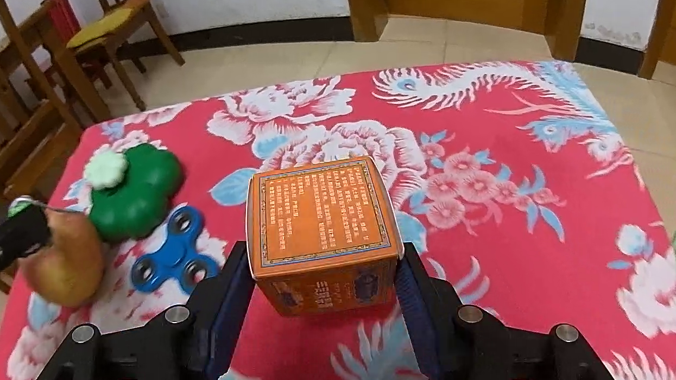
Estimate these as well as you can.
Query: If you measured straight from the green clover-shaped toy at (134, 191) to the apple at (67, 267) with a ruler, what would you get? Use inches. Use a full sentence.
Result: Measured point to point, the green clover-shaped toy at (134, 191) and the apple at (67, 267) are 3.2 inches apart.
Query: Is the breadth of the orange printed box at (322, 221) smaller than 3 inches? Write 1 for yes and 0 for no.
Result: 1
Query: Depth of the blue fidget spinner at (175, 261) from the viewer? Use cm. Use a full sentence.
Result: The range from the camera to the blue fidget spinner at (175, 261) is 19.5 centimeters.
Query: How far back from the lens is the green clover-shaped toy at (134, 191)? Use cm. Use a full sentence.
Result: From the viewpoint of this photo, the green clover-shaped toy at (134, 191) is 22.5 centimeters away.
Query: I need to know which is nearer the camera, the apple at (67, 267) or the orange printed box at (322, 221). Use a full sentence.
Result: Comparing how far the apple at (67, 267) and the orange printed box at (322, 221) are from the camera, the nearer is the orange printed box.
